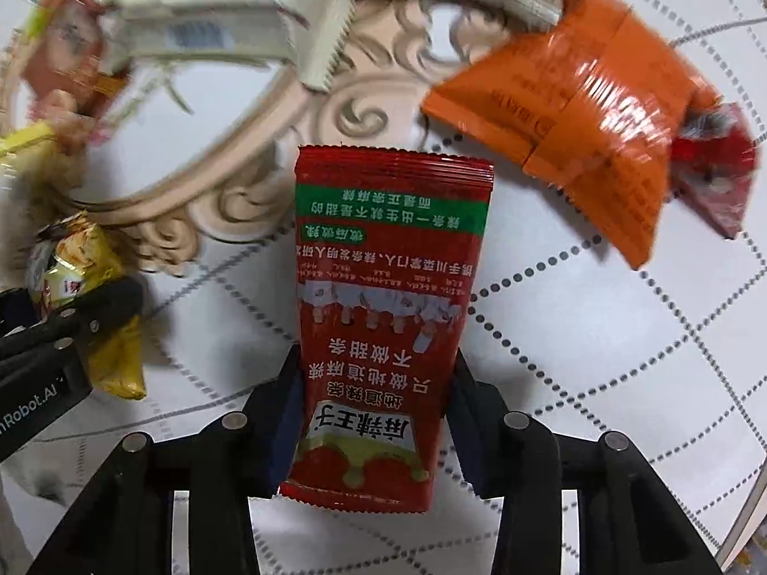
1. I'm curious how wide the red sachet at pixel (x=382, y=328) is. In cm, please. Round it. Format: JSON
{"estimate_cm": 4}
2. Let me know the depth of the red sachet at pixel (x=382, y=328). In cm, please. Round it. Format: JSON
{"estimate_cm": 9}
